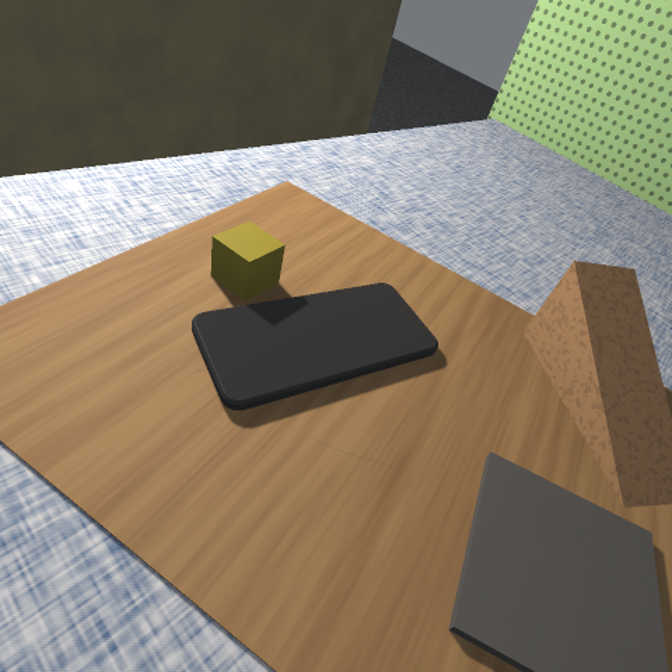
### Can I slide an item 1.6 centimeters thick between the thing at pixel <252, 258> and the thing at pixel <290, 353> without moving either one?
no

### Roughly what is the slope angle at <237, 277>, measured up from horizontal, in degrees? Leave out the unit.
90

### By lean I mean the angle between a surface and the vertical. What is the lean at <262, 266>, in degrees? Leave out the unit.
0

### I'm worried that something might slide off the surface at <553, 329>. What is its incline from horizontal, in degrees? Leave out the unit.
90

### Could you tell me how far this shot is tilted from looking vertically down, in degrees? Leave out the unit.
47

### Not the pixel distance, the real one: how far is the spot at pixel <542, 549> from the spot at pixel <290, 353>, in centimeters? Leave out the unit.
15.9

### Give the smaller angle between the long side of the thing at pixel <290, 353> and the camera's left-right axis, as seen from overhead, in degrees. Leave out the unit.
28

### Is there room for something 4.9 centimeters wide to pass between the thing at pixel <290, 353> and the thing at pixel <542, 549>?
yes

